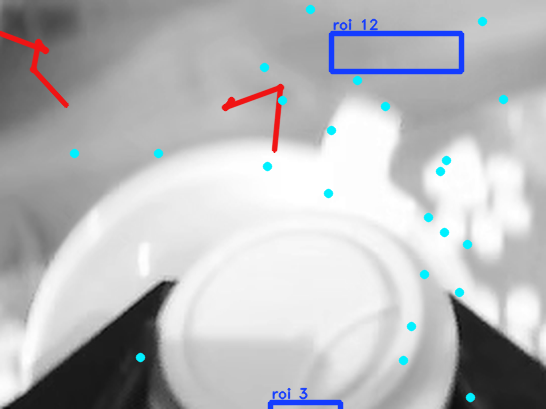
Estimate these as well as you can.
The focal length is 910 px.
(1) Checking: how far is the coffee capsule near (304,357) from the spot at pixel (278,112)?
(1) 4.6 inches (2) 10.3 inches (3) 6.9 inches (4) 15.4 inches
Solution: (3) 6.9 inches
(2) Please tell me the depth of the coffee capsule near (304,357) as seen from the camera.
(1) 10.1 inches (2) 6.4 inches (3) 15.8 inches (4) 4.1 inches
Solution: (4) 4.1 inches
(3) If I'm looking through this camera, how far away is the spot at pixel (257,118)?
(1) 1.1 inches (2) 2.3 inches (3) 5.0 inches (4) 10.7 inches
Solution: (4) 10.7 inches
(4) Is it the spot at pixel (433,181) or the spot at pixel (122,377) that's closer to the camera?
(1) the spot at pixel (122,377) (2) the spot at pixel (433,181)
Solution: (1) the spot at pixel (122,377)
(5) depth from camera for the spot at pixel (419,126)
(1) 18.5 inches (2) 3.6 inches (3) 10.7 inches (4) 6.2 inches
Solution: (3) 10.7 inches
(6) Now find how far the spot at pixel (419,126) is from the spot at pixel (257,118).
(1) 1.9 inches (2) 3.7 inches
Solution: (1) 1.9 inches
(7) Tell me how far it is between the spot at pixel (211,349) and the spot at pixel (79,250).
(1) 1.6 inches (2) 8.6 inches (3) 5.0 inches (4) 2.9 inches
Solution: (4) 2.9 inches
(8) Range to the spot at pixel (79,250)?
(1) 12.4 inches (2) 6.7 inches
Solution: (2) 6.7 inches
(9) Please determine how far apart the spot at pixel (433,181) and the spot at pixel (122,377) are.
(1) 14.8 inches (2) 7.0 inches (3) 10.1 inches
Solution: (2) 7.0 inches
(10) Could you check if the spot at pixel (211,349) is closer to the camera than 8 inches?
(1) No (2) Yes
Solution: (2) Yes
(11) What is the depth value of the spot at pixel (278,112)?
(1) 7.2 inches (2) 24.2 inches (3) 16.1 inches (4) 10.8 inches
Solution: (4) 10.8 inches
